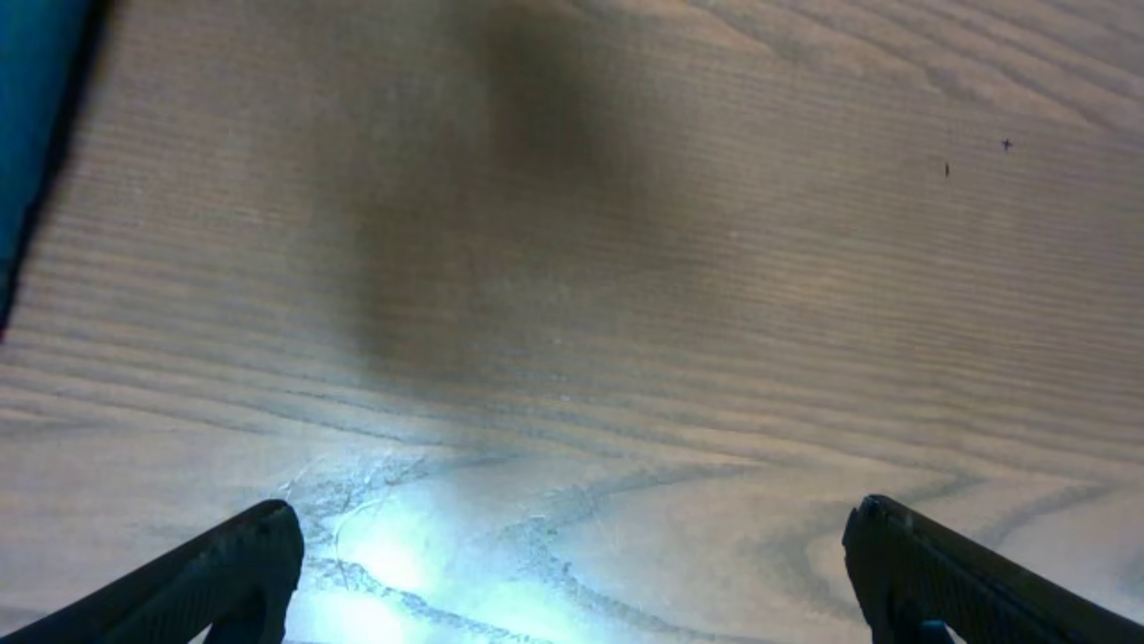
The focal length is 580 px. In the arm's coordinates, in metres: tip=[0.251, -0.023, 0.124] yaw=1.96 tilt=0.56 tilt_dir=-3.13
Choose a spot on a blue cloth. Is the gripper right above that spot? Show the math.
Blue cloth: at (29, 122)
Going straight down, the gripper lands at: (495, 428)
Offset right in the picture ≈ -0.149 m
Offset up in the picture ≈ 0.100 m
Picture right, in the arm's axes = (cos(yaw), sin(yaw)) = (cos(1.96), sin(1.96)) = (-0.379, 0.925)
Picture up, in the arm's axes = (-sin(yaw), cos(yaw)) = (-0.925, -0.379)
Move = offset right * picture right + offset up * picture up = -0.149 * (-0.379, 0.925) + 0.100 * (-0.925, -0.379) = (-0.036, -0.176) m
Goal = tip + move = (0.251, -0.023) + (-0.036, -0.176) = (0.215, -0.199) m
Distance to move = sqrt((-0.036)^2 + (-0.176)^2) = 0.180 m
Lined up (within 0.02 m)? 0.180 >= 0.02, so no
